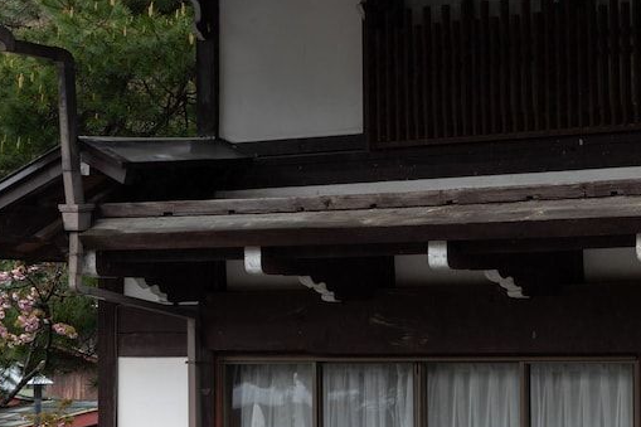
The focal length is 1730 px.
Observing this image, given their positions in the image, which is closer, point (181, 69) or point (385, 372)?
point (385, 372)

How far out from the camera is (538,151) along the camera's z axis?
36.1 ft

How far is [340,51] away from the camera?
39.0 ft

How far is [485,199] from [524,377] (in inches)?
68.8

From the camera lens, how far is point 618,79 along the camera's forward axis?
10.7 meters

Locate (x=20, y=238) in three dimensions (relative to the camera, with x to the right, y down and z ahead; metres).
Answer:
(-2.06, 0.17, 12.00)

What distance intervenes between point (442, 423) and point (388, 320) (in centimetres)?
78

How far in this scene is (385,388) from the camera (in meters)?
11.8

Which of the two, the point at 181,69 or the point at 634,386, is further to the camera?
the point at 181,69

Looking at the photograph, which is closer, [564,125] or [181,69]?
[564,125]

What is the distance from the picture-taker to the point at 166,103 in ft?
60.3

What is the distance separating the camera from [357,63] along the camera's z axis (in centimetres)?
1183

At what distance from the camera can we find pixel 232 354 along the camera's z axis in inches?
485

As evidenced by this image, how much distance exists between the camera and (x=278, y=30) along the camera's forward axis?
40.0 ft

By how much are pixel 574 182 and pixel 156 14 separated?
861 cm

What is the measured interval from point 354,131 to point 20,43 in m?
2.29

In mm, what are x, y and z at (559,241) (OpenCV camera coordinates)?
(1354, 156, 9749)

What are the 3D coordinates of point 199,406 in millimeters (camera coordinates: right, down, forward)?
(-859, 1369, 12304)

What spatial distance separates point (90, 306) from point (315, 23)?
6.59m

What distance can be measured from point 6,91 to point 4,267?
1.84 meters

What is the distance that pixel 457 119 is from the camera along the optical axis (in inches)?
444
